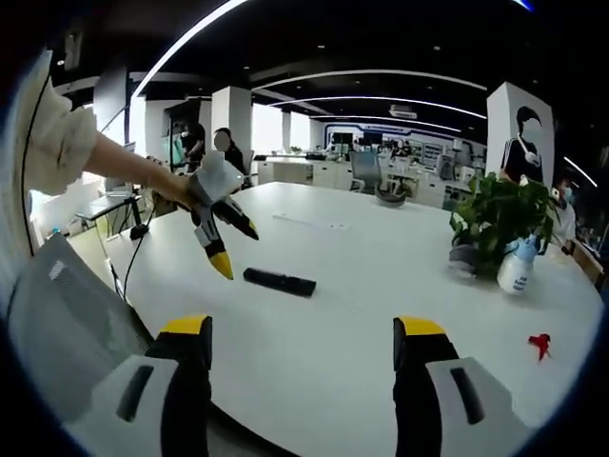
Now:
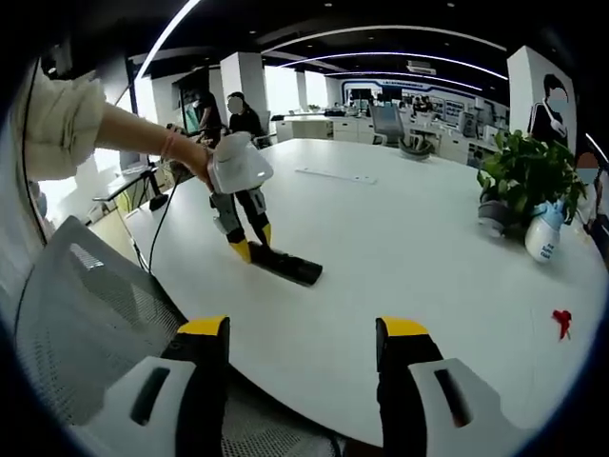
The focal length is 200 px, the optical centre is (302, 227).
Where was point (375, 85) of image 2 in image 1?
[357, 129]
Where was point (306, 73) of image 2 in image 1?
[292, 114]
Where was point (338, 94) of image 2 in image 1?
[320, 137]
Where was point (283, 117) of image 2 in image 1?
[265, 157]
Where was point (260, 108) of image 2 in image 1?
[244, 146]
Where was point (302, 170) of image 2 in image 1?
[279, 216]
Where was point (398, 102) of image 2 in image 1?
[378, 146]
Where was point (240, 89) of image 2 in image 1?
[227, 124]
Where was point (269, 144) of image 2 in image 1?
[250, 184]
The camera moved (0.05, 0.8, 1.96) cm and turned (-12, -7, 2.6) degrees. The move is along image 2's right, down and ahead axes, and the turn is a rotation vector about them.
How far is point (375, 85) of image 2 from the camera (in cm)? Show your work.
Same point in image 1: (357, 129)
Lens distortion: too large to triangulate
Depth by eye ~ 460.1 cm
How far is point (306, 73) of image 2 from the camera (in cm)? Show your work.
Same point in image 1: (292, 114)
Lens distortion: too large to triangulate
Depth by eye ~ 467.8 cm
